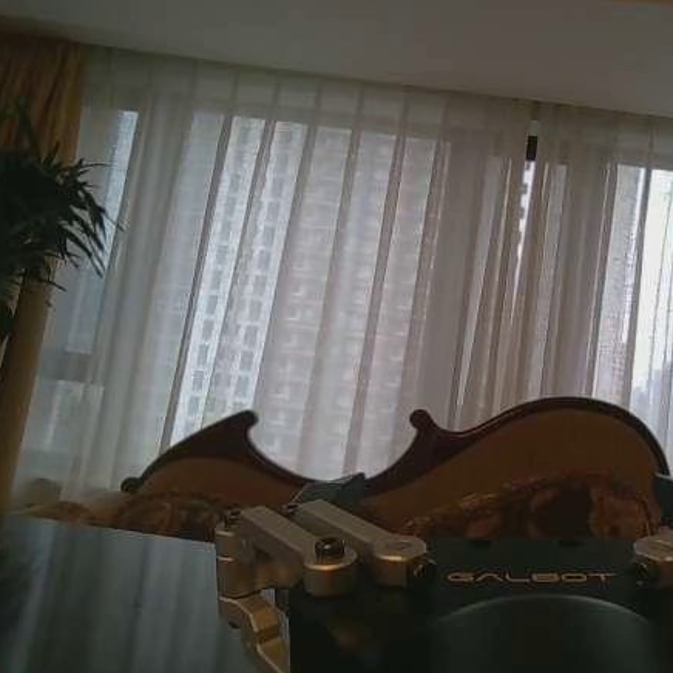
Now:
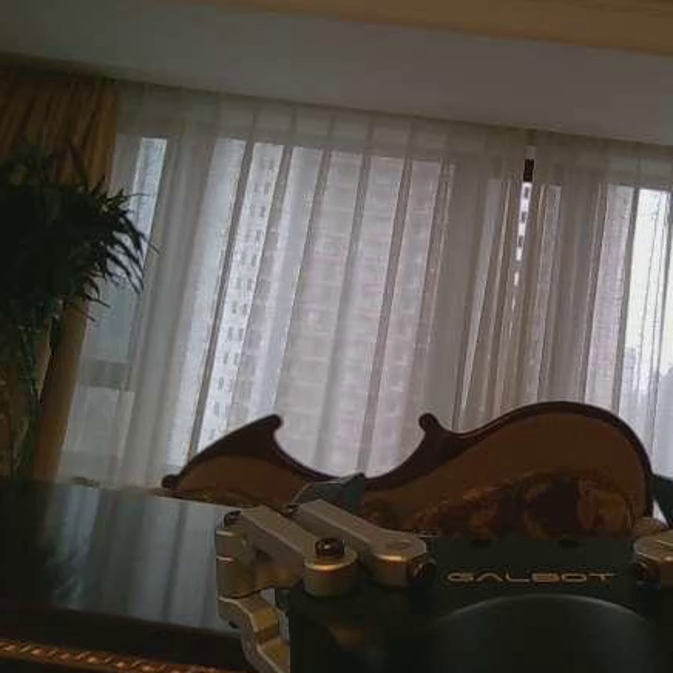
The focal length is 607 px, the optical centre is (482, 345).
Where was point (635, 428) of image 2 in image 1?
[649, 425]
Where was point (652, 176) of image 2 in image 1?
[665, 154]
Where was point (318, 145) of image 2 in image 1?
[303, 120]
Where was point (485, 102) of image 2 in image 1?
[485, 69]
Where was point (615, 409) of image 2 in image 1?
[625, 405]
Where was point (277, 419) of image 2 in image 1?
[251, 416]
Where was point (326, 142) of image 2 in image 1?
[312, 116]
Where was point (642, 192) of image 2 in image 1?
[655, 171]
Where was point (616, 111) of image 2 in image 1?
[629, 79]
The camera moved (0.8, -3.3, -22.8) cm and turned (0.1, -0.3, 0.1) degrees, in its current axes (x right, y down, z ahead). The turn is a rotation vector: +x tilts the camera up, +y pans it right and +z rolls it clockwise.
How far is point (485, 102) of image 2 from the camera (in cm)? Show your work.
Same point in image 1: (485, 69)
Lens distortion: small
With the camera's turn undone = (485, 69) rotated by (-0.1, 0.3, -0.1) degrees = (488, 70)
Disparity in y = 70 - 102 = -32 px
Pixels from centre = 70 - 345 = -275 px
Depth = (focal length * move down - pixels from centre * move ahead) / disparity = (607 * (-3.3) - (-275) * (-22.8)) / (-32) = (-2003.1 - 6270) / (-32) = -8273.1 / (-32) = 258.5 cm
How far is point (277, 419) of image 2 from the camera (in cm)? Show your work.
Same point in image 1: (251, 416)
Lens distortion: small
With the camera's turn undone = (251, 416) rotated by (-0.1, 0.3, -0.1) degrees = (255, 417)
Disparity in x = 255 - 277 = -22 px
Pixels from centre = 255 - 482 = -227 px
Depth = (focal length * move right - pixels from centre * move ahead) / disparity = (607 * 0.8 - (-227) * (-22.8)) / (-22) = (485.6 - 5175.6) / (-22) = -4690 / (-22) = 213.2 cm
